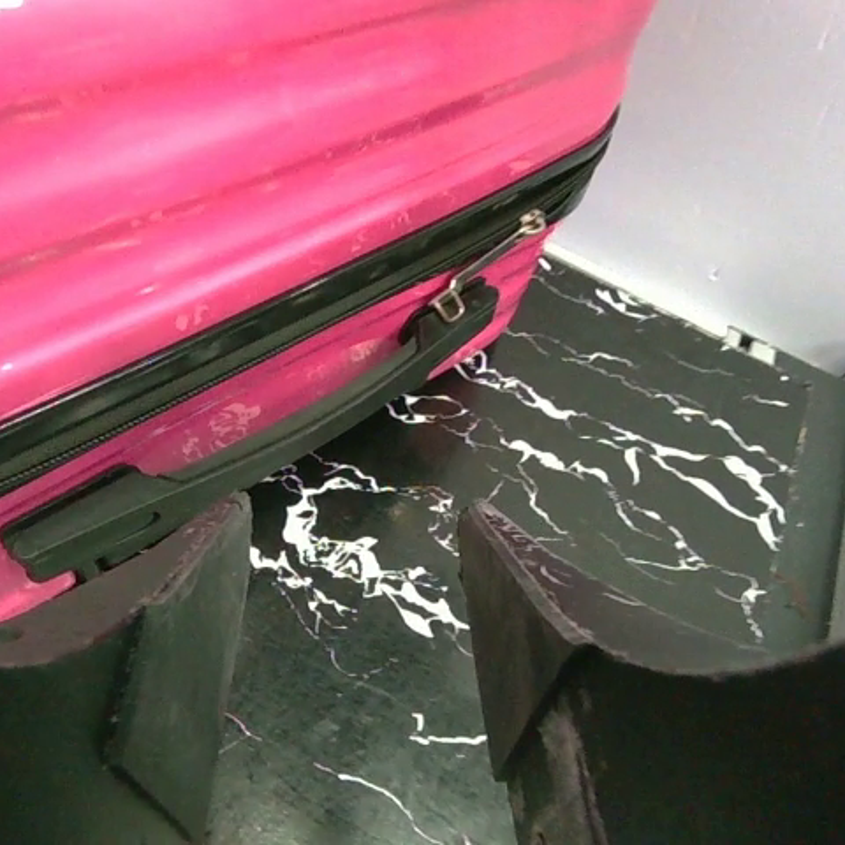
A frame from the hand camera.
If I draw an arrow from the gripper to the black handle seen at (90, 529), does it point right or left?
left
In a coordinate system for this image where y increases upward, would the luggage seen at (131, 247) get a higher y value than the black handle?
yes
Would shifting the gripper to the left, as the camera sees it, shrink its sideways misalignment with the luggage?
yes
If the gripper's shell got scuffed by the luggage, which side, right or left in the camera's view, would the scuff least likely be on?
right
